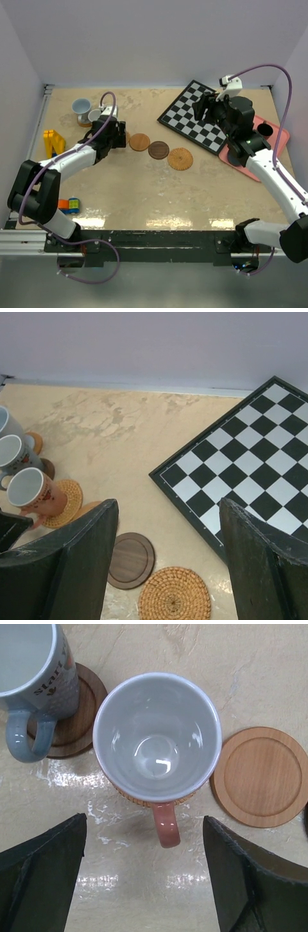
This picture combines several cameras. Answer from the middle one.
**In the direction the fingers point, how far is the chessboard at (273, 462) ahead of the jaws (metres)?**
0.212

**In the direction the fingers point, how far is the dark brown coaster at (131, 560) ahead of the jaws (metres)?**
0.084

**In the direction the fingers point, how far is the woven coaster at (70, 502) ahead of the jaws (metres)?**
0.199

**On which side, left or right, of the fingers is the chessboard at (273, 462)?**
right

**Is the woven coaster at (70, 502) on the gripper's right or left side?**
left

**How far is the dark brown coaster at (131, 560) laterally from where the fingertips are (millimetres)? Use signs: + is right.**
-60

